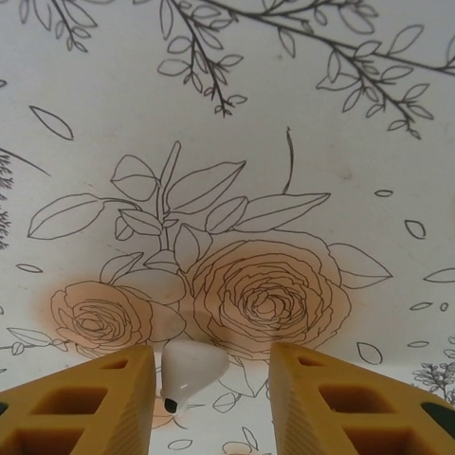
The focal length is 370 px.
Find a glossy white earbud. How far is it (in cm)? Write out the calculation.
Position in the image: (191, 364)
Endpoints: (161, 376), (221, 376)
Size in the image = 221 - 161 = 60 px
Physical size ~ 1.4 cm
Depth = focal length * physical size / size in the image = 370 * 1.4 / 60 = 8.6 cm
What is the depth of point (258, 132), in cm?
6.6
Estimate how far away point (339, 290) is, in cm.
8.3
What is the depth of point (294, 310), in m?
0.088
